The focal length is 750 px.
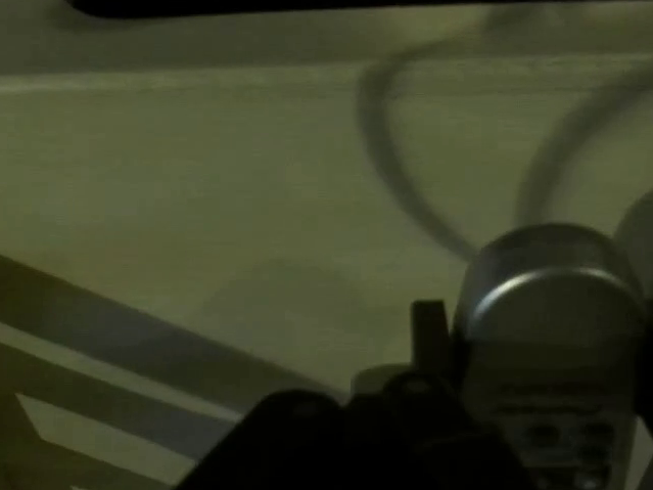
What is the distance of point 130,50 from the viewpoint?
206 mm

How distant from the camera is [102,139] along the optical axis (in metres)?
0.208

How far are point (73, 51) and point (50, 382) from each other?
126 millimetres

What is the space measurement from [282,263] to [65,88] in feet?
0.252

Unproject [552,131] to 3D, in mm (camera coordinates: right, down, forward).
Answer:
(59, -30, 192)

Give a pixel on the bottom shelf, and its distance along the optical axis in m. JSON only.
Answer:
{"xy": [153, 153], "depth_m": 0.210}

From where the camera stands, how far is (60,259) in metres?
0.239

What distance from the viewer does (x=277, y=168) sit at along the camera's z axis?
8.22 inches

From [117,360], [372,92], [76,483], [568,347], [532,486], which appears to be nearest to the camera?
[532,486]

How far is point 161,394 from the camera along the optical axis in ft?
0.918

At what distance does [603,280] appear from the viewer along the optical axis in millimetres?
147

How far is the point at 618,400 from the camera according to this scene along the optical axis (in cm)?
15.7

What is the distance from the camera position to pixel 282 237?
0.740ft

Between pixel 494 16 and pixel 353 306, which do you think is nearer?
pixel 494 16

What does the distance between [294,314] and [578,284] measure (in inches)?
4.62

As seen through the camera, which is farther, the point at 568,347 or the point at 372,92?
the point at 372,92

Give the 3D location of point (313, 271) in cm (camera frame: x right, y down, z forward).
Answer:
(-0.4, 0.8, 23.3)

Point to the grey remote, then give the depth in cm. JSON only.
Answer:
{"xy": [554, 296], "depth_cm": 15.0}

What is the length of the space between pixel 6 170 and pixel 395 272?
0.374ft
